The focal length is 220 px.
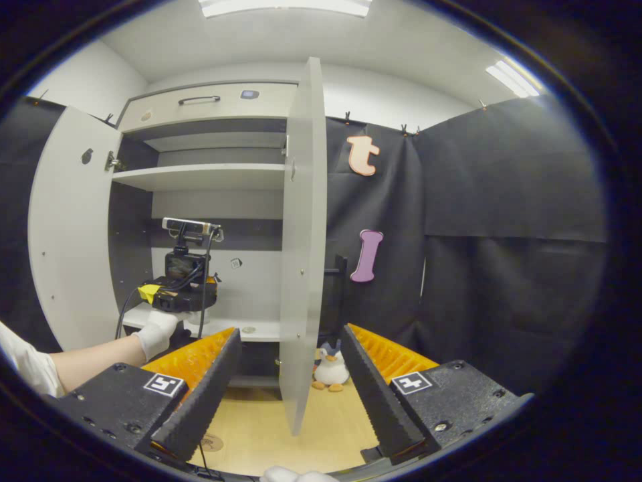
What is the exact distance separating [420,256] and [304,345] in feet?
3.56

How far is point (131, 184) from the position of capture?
0.41 meters

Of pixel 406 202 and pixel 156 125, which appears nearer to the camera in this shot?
pixel 156 125

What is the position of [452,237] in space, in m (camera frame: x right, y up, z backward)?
(0.681, 0.025, -0.952)

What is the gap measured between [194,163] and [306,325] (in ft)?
2.29

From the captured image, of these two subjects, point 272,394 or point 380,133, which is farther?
point 380,133

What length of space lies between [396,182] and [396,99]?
81.1 centimetres

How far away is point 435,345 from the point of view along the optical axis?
97.6 cm

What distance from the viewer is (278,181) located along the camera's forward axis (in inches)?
21.21

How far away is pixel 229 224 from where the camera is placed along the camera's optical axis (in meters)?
0.68

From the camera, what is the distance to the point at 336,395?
24.59 inches

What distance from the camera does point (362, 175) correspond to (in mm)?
1102

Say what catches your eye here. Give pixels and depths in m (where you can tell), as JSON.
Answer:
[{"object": "toy penguin", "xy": [330, 368], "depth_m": 0.661}, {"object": "small round disc", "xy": [211, 443]}]

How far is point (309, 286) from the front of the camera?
22.7cm

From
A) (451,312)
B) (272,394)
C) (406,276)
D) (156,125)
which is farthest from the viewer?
(406,276)

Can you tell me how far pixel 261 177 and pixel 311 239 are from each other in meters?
0.35

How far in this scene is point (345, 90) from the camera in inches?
42.54

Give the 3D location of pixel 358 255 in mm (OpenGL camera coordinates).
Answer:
(202, -85, -1124)
